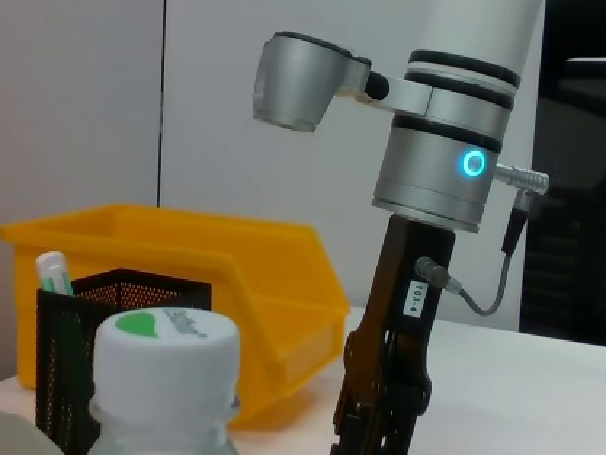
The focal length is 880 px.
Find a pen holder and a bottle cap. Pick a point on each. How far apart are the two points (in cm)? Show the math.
Pen holder: pixel (67, 319), depth ~ 47.9 cm
Bottle cap: pixel (167, 362), depth ~ 18.6 cm
Offset in the image plane ~ 10.9 cm
Depth offset = 47.9 - 18.6 = 29.3 cm
Straight-line distance = sqrt(offset in the image plane**2 + depth offset**2) = sqrt(10.9**2 + 29.3**2) = 31.3 cm
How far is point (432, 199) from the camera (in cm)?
42.2
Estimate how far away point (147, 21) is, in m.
0.92
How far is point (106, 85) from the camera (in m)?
0.85
